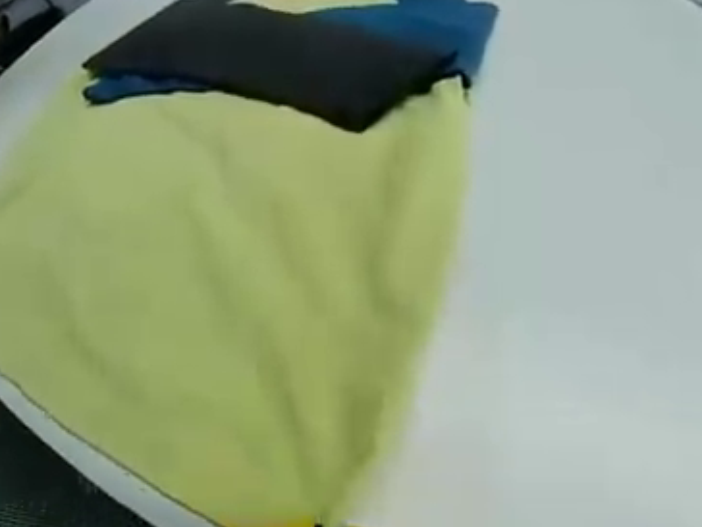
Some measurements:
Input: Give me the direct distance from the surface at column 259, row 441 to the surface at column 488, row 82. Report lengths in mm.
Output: My estimate is 233 millimetres.
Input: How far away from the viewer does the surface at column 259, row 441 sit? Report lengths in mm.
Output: Estimated at 129 millimetres.
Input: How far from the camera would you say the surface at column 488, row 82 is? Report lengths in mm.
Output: 226 millimetres or so.
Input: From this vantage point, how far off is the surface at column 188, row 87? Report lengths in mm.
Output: I'd say 244 millimetres.
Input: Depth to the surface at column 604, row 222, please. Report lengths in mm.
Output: 167 millimetres from the camera.
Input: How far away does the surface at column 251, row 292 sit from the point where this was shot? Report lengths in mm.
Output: The surface at column 251, row 292 sits about 159 millimetres away.
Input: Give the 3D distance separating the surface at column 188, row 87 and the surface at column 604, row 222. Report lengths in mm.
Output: Approximately 259 millimetres.
